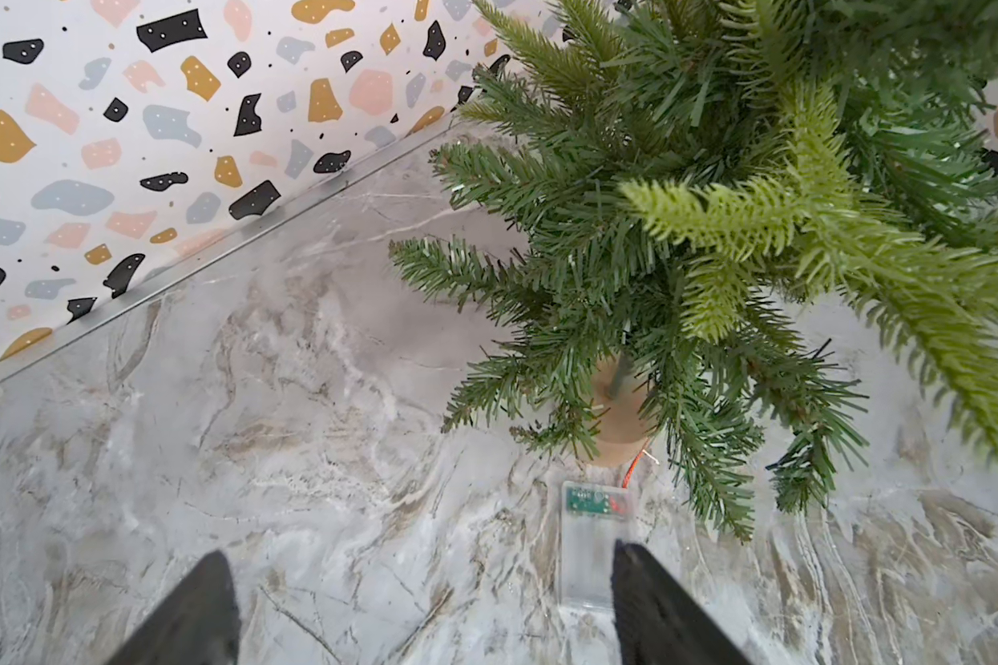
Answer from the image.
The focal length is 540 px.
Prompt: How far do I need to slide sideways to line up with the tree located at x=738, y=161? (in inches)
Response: Right by 3.9 inches.

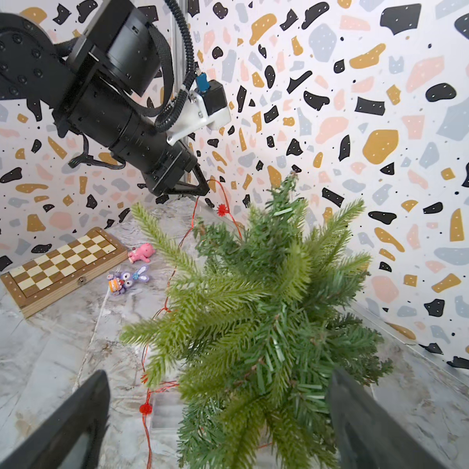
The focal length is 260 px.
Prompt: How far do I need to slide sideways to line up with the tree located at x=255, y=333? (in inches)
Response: Right by 1.1 inches.

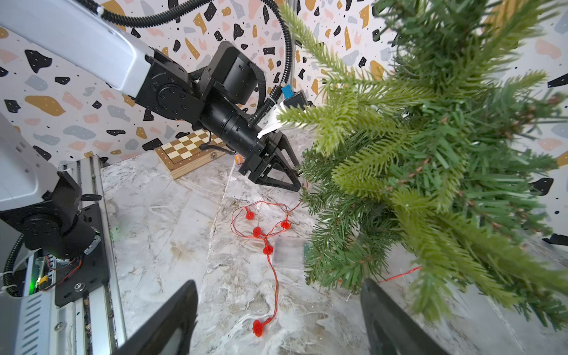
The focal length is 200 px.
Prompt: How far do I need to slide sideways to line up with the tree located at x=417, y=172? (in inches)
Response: Right by 3.5 inches.

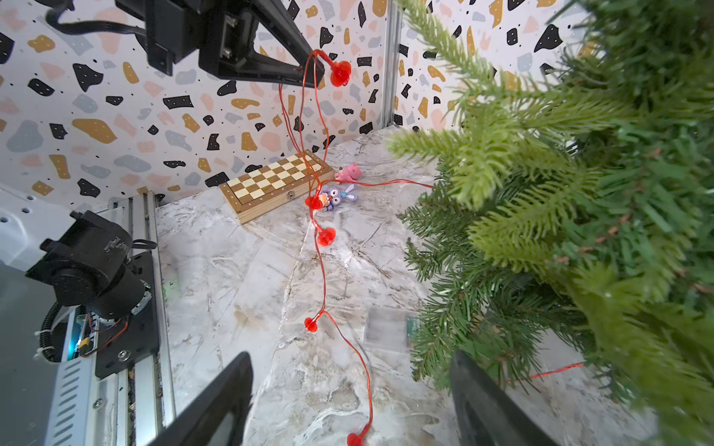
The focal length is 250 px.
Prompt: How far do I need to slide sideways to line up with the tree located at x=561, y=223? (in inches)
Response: Right by 3.6 inches.

